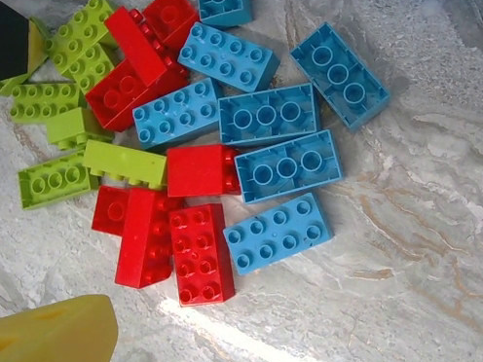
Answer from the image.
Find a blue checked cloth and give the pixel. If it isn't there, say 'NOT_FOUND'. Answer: NOT_FOUND
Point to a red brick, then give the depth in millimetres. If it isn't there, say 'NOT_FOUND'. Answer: 201,253, 249 millimeters
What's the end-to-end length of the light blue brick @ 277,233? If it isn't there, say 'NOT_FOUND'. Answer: 65 millimeters
